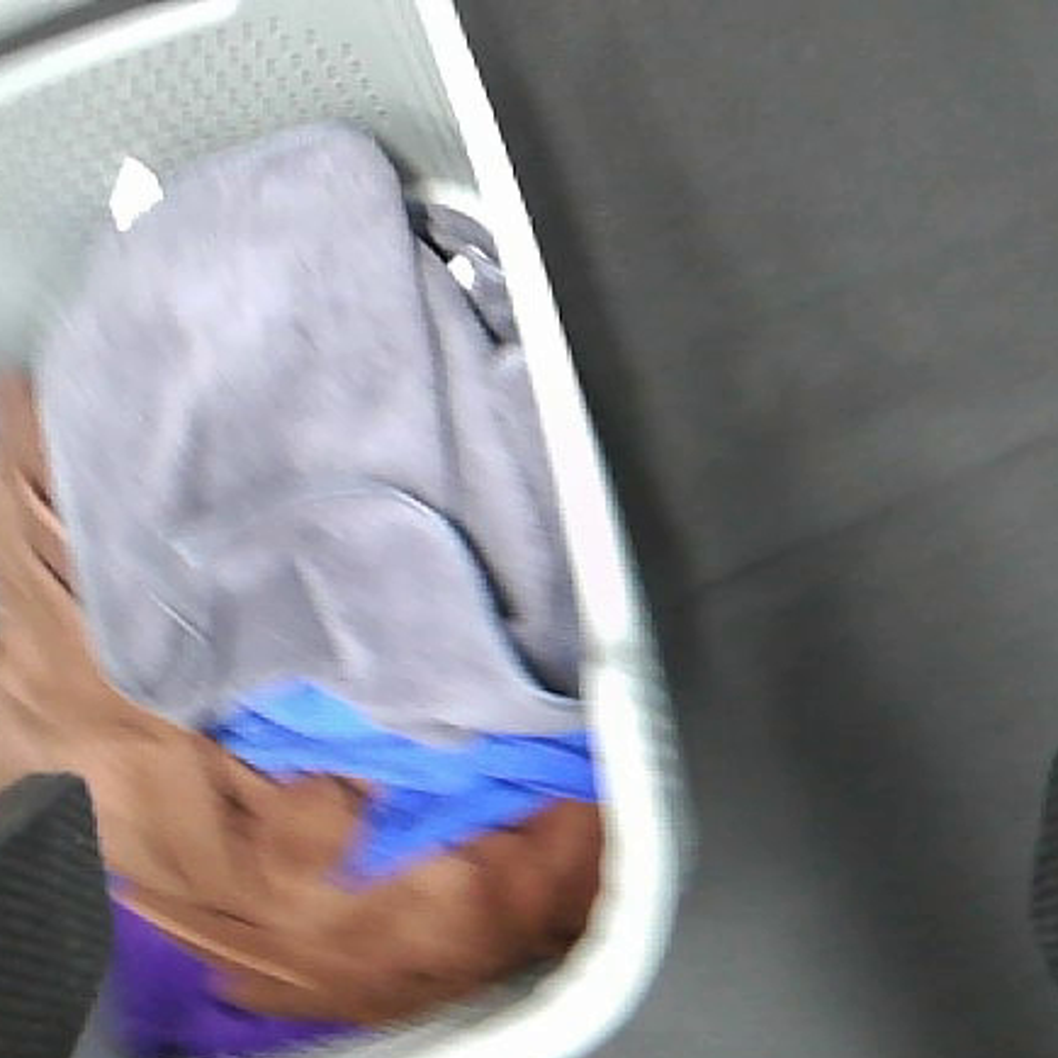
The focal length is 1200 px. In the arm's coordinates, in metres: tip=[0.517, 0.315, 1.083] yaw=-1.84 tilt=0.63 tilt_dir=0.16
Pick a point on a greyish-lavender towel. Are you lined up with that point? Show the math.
Greyish-lavender towel: at (305, 492)
Where the gripper would land, going straight down: (810, 797)
Gap right in the picture: about -0.168 m
Gap up in the picture: about 0.105 m
Picture right, in the arm's axes = (cos(yaw), sin(yaw)) = (cos(-1.84), sin(-1.84)) = (-0.266, -0.964)
Picture up, in the arm's axes = (-sin(yaw), cos(yaw)) = (0.964, -0.266)
Move = gap right * picture right + gap up * picture up = -0.168 * (-0.266, -0.964) + 0.105 * (0.964, -0.266) = (0.146, 0.134) m
Target = tip + move = (0.517, 0.315) + (0.146, 0.134) = (0.663, 0.449) m
Length of the move = sqrt(0.146^2 + 0.134^2) = 0.198 m
Lined up (within 0.02 m)? 0.198 >= 0.02, so no
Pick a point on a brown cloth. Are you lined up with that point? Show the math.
Brown cloth: at (222, 852)
Where the gripper would land, going straight down: (810, 797)
Gap right in the picture: about -0.203 m
Gap up in the picture: about -0.022 m
Picture right, in the arm's axes = (cos(yaw), sin(yaw)) = (cos(-1.84), sin(-1.84)) = (-0.266, -0.964)
Picture up, in the arm's axes = (-sin(yaw), cos(yaw)) = (0.964, -0.266)
Move = gap right * picture right + gap up * picture up = -0.203 * (-0.266, -0.964) + (-0.022) * (0.964, -0.266) = (0.033, 0.202) m
Target = tip + move = (0.517, 0.315) + (0.033, 0.202) = (0.550, 0.517) m
Length of the move = sqrt(0.033^2 + 0.202^2) = 0.205 m
Lined up (within 0.02 m)? 0.205 >= 0.02, so no
